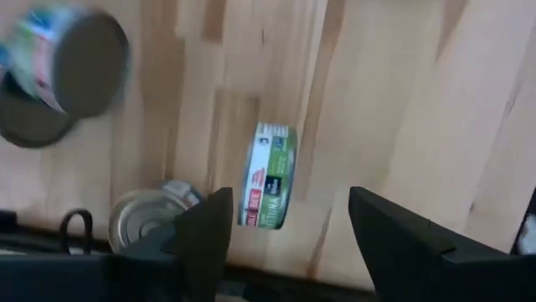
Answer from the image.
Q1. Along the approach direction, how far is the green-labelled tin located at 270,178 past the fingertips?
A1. around 0.061 m

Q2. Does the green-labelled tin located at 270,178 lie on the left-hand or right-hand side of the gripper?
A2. left

